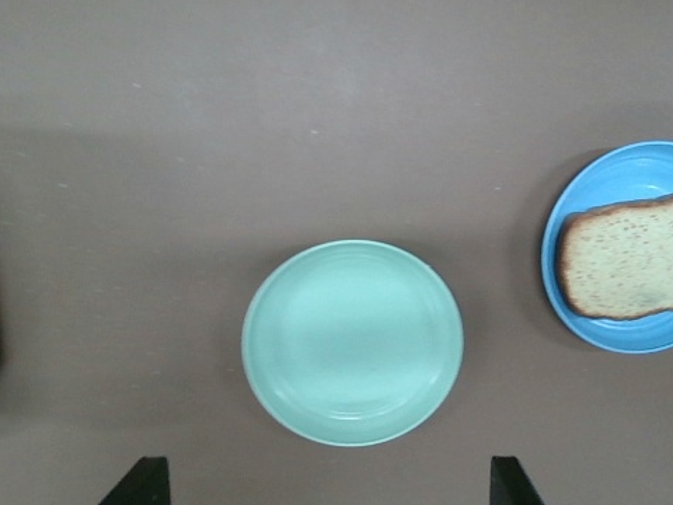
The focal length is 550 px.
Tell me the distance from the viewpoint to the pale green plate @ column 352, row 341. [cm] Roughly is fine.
51 centimetres.
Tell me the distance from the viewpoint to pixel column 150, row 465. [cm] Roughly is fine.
15 centimetres.
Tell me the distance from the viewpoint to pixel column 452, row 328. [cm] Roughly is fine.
50 centimetres.
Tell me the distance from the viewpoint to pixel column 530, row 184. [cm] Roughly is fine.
49 centimetres.
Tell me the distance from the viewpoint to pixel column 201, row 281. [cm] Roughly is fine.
51 centimetres.
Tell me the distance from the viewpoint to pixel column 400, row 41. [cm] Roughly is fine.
47 centimetres.
